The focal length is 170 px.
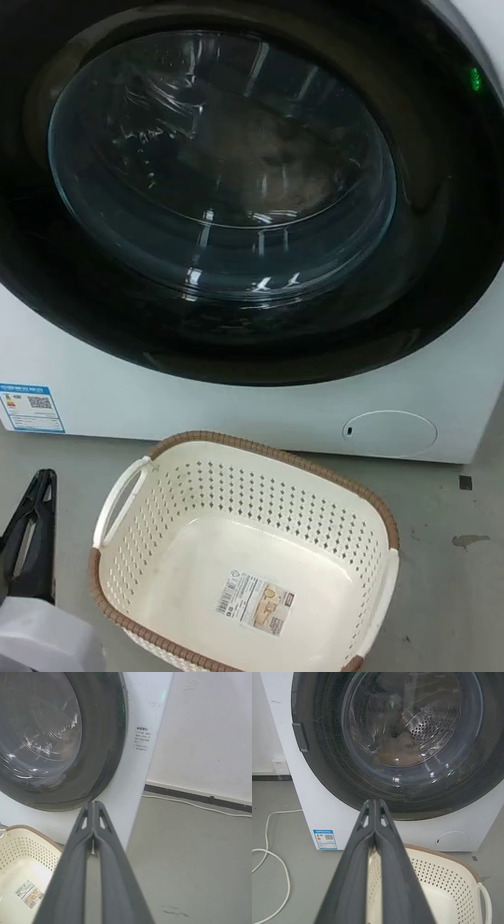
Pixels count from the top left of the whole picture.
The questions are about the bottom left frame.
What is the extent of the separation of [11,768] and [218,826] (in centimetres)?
94.0

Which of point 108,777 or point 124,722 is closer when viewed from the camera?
point 124,722

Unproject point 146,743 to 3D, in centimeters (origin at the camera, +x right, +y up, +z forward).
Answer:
(3.9, 11.2, 36.4)

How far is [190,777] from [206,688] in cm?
40.9

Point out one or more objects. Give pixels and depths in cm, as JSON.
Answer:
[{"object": "door", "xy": [34, 735], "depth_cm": 43.1}]

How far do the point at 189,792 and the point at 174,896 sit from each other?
580 millimetres

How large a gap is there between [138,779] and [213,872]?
0.530 m

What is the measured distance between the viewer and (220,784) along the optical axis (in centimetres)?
98.5

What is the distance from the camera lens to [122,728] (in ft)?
1.007

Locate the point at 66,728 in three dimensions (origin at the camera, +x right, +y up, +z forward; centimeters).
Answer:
(-14.5, 17.2, 40.3)

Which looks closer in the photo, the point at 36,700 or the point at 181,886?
the point at 36,700

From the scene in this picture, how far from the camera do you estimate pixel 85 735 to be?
1.088 feet

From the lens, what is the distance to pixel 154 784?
1035 millimetres

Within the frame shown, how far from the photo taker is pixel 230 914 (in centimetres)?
59.6

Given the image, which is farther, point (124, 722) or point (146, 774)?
point (146, 774)

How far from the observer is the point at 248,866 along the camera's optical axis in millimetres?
768

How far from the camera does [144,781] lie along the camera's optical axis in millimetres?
416

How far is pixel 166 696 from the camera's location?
31.6cm
